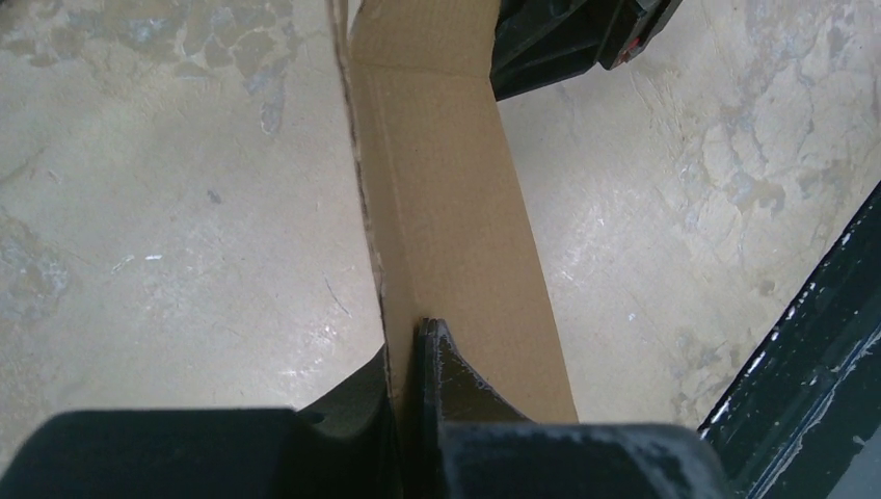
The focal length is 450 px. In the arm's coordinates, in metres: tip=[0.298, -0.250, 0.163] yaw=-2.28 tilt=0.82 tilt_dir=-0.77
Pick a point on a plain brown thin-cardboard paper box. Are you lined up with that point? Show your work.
Plain brown thin-cardboard paper box: pixel (457, 269)
Going straight down, the gripper lands at: (417, 285)
Gap right in the picture ≈ 0.012 m
Gap up in the picture ≈ 0.018 m
Picture right, in the arm's axes = (cos(yaw), sin(yaw)) = (cos(-2.28), sin(-2.28)) = (-0.651, -0.759)
Picture up, in the arm's axes = (-sin(yaw), cos(yaw)) = (0.759, -0.651)
Move = gap right × picture right + gap up × picture up = 0.012 × (-0.651, -0.759) + 0.018 × (0.759, -0.651) = (0.006, -0.021) m
Target = tip + move = (0.298, -0.250) + (0.006, -0.021) = (0.304, -0.271) m
Length of the move = √(0.006² + (-0.021)²) = 0.022 m
Lined up (within 0.02 m)? 0.022 ≥ 0.02, so no
